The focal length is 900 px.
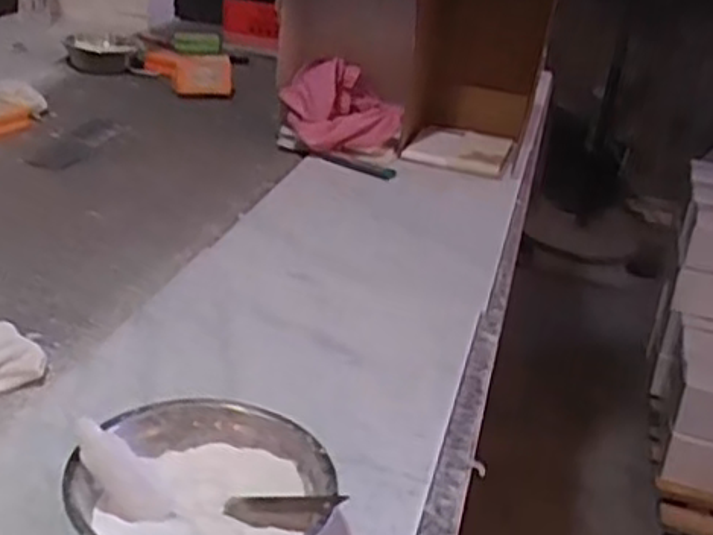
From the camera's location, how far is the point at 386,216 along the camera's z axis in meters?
1.100

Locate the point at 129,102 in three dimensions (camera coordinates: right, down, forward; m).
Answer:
(-0.371, -0.270, 1.440)

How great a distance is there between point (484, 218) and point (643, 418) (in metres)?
1.165

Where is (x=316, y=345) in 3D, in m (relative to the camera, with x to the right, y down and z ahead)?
(-0.035, 0.069, 0.791)

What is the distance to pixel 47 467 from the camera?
620mm

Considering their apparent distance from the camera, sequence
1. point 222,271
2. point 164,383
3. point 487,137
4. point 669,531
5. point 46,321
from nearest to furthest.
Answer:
point 164,383 < point 46,321 < point 222,271 < point 487,137 < point 669,531

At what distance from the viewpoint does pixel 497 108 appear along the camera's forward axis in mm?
1389

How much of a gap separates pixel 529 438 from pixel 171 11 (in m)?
1.263

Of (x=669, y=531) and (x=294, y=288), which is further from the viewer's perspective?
(x=669, y=531)

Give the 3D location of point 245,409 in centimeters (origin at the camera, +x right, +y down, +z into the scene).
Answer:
(-7.7, 9.8, 62.1)

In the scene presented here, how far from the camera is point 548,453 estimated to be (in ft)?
6.822

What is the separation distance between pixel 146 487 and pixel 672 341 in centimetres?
176.2

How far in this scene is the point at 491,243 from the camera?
1.077 m

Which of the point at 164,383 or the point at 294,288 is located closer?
the point at 164,383

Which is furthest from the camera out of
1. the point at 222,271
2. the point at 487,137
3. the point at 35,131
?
the point at 487,137

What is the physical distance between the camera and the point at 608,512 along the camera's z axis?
1990 millimetres

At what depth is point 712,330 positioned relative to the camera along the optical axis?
1872 mm

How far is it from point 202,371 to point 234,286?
0.525 feet

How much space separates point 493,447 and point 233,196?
1.190 m

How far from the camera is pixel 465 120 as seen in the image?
1428 mm

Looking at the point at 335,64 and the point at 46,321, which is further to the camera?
the point at 335,64

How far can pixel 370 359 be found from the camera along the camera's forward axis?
78.7cm

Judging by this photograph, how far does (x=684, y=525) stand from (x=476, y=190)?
901 mm
